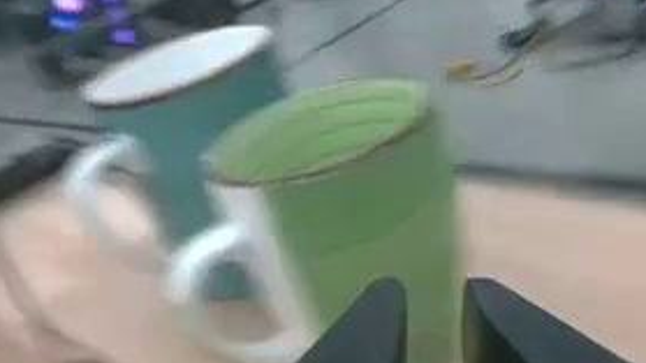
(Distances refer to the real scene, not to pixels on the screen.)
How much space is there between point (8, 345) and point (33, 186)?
1.037ft

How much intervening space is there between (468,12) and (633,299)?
11.723ft

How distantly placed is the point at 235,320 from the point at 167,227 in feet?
0.180

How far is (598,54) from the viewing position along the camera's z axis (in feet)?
9.242

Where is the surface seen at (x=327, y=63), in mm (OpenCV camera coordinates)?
(27, -573, 3651)

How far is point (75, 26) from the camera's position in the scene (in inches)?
186.15

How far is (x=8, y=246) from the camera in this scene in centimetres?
65.5

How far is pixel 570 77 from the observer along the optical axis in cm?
268.9

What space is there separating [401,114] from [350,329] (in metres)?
0.199

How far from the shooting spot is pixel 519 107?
102.90 inches

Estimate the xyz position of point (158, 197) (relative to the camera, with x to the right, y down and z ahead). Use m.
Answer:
(-0.076, 0.007, 0.355)

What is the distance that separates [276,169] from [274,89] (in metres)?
0.074

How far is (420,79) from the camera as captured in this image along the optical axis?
3.111 m

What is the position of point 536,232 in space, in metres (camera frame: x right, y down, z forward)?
(0.102, 0.024, 0.354)

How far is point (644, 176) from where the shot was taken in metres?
1.969

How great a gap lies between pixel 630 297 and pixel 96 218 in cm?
22.6

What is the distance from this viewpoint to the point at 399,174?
24.4cm

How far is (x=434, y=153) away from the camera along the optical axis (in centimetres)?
25.3
